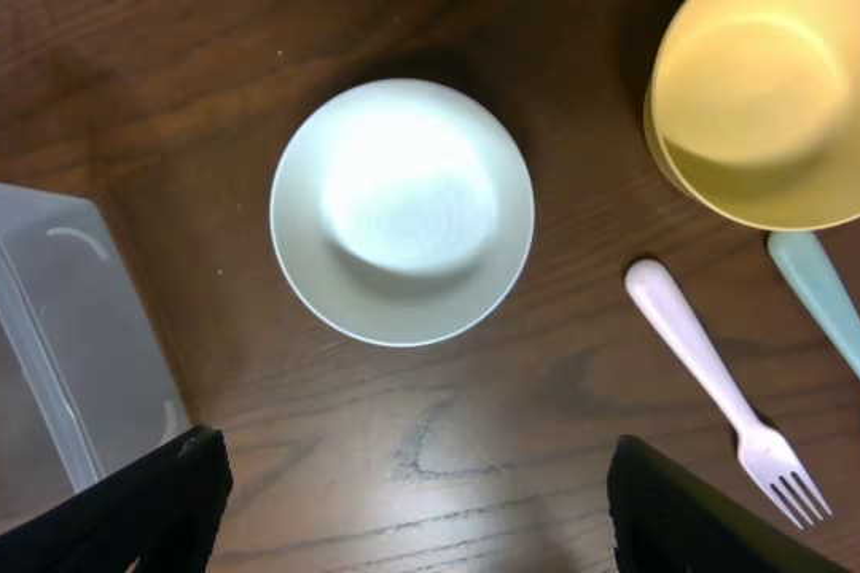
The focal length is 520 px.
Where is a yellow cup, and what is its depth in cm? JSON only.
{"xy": [785, 97], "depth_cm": 25.3}
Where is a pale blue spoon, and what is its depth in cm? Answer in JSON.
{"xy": [800, 255], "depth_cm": 25.6}
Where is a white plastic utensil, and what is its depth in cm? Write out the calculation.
Pixel: (768, 459)
Endpoints: (632, 265), (812, 522)
Size in the image = sqrt((812 - 632)**2 + (522 - 265)**2) = 314 px
Physical size ~ 17.0 cm
Distance = focal length * physical size / size in the image = 520 * 17.0 / 314 = 28.2 cm
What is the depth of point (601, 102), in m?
0.264
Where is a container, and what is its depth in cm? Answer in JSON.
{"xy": [42, 397], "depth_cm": 20.0}
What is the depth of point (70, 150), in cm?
29.5
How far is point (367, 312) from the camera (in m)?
0.264
